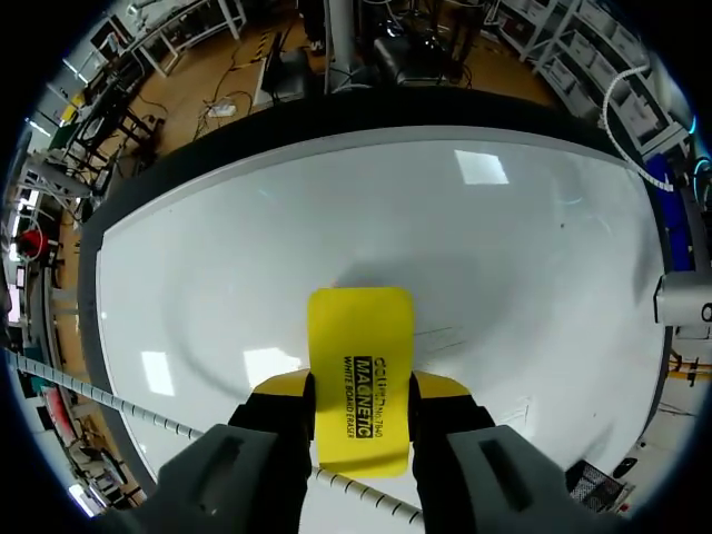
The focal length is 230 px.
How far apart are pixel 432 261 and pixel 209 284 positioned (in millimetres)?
157

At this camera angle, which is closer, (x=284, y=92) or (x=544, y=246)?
(x=544, y=246)

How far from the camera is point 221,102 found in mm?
1046

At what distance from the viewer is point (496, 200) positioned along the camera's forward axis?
0.149 metres

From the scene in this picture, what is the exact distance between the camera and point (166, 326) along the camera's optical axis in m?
0.143

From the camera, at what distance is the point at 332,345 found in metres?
0.096

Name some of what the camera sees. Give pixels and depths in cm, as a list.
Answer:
- eraser [357,373]: 9.5 cm

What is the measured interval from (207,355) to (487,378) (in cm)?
20.4

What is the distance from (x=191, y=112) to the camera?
3.520 feet

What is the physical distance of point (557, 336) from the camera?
136 millimetres

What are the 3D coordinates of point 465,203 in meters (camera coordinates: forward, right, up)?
(0.149, 0.073, 0.049)

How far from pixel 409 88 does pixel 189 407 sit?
1.150ft

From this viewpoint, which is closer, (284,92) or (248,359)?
(248,359)

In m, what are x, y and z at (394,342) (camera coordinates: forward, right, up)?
(0.096, 0.014, -0.030)

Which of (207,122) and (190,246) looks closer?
(190,246)

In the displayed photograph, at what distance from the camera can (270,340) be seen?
14.1cm

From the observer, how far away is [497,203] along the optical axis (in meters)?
0.149

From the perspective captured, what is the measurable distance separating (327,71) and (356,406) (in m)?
0.930
